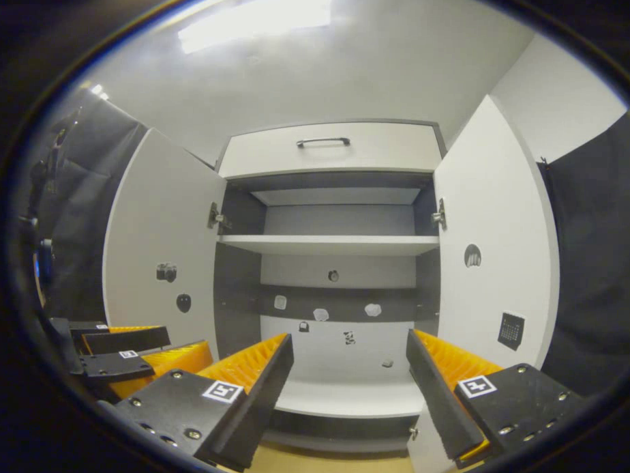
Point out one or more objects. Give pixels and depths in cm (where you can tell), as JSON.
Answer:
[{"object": "dark handle", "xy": [322, 142], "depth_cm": 45.6}, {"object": "ceiling light", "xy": [257, 18]}]

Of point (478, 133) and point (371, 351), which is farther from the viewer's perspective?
point (371, 351)

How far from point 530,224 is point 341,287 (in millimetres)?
567

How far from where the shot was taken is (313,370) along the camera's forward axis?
0.608m

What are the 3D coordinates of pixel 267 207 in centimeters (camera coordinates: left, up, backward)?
(16.4, 11.4, -73.5)

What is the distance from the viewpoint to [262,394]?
0.074 metres

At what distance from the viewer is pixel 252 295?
2.078 feet

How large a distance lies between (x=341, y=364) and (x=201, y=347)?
2.096 feet

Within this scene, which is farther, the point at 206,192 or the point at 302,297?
the point at 302,297

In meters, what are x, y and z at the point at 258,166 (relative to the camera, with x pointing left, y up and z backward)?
(0.133, 0.182, -0.471)

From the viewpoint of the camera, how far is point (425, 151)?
0.408 metres

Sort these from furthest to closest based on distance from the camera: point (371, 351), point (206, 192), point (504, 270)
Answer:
point (371, 351) > point (206, 192) > point (504, 270)

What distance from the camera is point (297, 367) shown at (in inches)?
24.35

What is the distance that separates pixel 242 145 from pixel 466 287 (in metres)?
0.598

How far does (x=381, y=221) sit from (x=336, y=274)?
0.234m

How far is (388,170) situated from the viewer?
0.422 m

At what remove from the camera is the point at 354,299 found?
0.638m

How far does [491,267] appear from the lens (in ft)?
0.659
